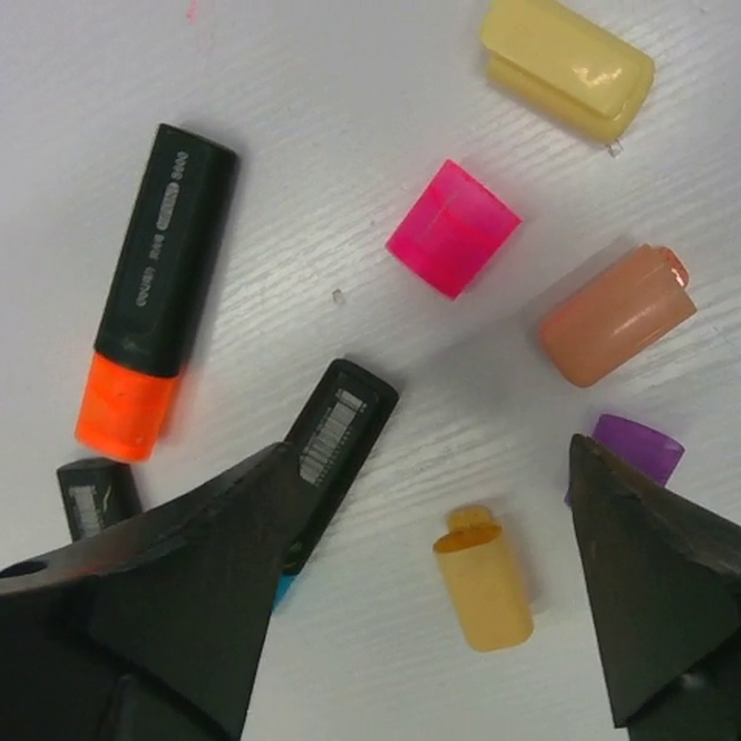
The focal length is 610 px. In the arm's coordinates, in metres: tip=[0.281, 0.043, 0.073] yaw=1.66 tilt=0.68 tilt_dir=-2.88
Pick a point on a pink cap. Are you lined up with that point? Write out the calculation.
Pink cap: at (459, 224)
Spot straight below the gripper: (458, 403)
Offset right in the picture ~ 0.003 m
Offset up in the picture ~ 0.055 m
Picture right, in the arm's axes = (cos(yaw), sin(yaw)) = (cos(1.66), sin(1.66)) = (-0.089, 0.996)
Picture up, in the arm's axes = (-sin(yaw), cos(yaw)) = (-0.996, -0.089)
Move = offset right * picture right + offset up * picture up = 0.003 * (-0.089, 0.996) + 0.055 * (-0.996, -0.089) = (-0.055, -0.002) m
Goal = tip + move = (0.281, 0.043) + (-0.055, -0.002) = (0.226, 0.041) m
Distance to move = sqrt((-0.055)**2 + (-0.002)**2) = 0.055 m
Lined up (within 0.02 m)? 0.055 >= 0.02, so no
